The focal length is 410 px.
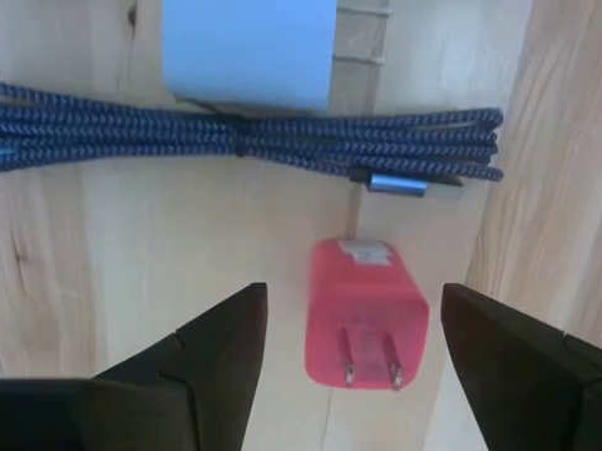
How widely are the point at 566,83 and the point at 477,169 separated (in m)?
0.048

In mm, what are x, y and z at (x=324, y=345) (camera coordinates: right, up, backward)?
(7, -34, -115)

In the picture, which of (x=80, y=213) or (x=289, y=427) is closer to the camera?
(x=80, y=213)

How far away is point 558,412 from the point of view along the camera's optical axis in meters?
0.061

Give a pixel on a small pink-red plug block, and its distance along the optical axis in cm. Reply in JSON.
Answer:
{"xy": [368, 312], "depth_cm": 11.1}

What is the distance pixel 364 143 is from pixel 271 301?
0.234 feet

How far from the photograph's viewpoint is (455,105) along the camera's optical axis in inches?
5.15

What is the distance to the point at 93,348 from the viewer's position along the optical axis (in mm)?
163

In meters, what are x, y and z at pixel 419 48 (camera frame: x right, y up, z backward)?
(0.037, 0.056, -0.126)

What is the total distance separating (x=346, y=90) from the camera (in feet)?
0.428

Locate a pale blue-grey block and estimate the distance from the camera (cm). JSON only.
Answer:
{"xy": [248, 45], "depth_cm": 10.3}

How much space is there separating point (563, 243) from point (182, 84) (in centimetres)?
13.9

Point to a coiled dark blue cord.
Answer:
[228, 132]

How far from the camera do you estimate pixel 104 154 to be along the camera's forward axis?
0.122 metres

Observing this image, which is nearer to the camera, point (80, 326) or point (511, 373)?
point (511, 373)

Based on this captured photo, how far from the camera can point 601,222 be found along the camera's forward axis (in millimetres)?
141

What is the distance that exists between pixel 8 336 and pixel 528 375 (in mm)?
181

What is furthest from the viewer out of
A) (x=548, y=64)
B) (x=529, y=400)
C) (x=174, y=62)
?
(x=548, y=64)

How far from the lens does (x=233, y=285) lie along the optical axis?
6.00 inches

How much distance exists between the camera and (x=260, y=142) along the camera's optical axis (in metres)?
0.119
